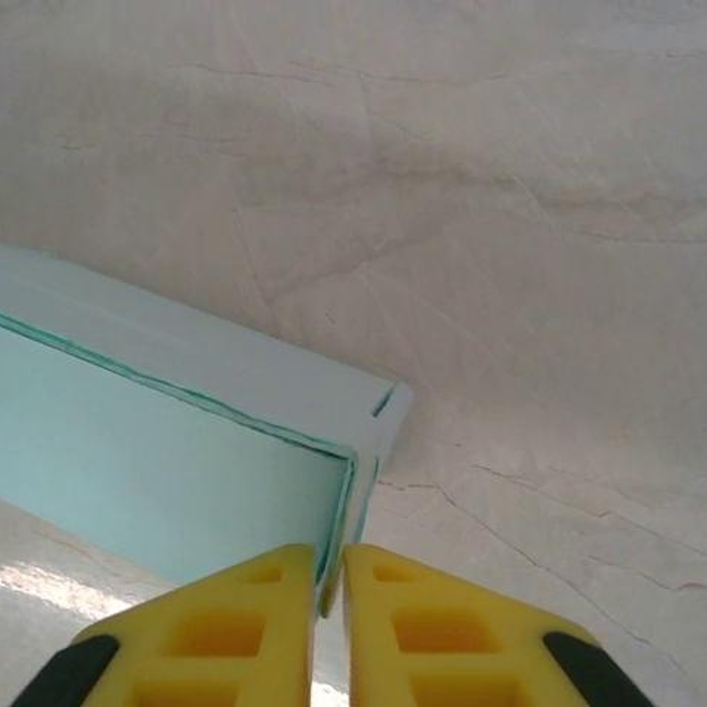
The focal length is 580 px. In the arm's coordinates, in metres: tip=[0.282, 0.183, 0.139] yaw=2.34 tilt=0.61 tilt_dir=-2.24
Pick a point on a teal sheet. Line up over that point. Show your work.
Teal sheet: at (180, 489)
Where the gripper would land: (358, 498)
Error right in the picture ≈ -0.029 m
Error up in the picture ≈ 0.013 m
Picture right, in the arm's axes = (cos(yaw), sin(yaw)) = (cos(2.34), sin(2.34)) = (-0.696, 0.718)
Picture up, in the arm's axes = (-sin(yaw), cos(yaw)) = (-0.718, -0.696)
Move = error right × picture right + error up × picture up = -0.029 × (-0.696, 0.718) + 0.013 × (-0.718, -0.696) = (0.011, -0.030) m
Target = tip + move = (0.282, 0.183) + (0.011, -0.030) = (0.293, 0.153) m
Distance to move = √(0.011² + (-0.030)²) = 0.032 m
Lined up before the move (within 0.02 m)? 0.032 ≥ 0.02, so no
